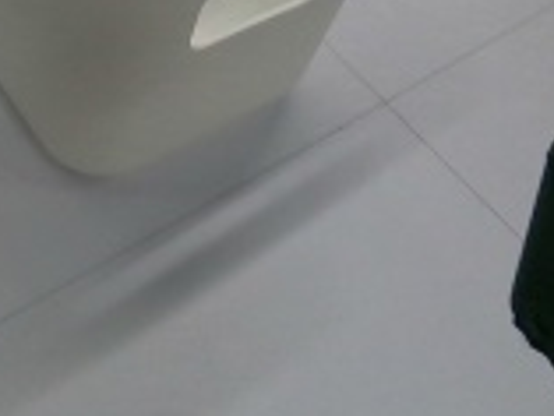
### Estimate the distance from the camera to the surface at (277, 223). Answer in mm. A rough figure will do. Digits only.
222

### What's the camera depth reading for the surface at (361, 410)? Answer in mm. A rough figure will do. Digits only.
200

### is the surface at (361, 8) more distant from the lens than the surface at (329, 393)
Yep

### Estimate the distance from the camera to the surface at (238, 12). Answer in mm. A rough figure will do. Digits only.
203

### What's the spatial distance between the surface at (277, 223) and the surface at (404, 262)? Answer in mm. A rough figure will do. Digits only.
37

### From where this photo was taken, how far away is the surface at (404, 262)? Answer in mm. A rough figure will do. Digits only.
227

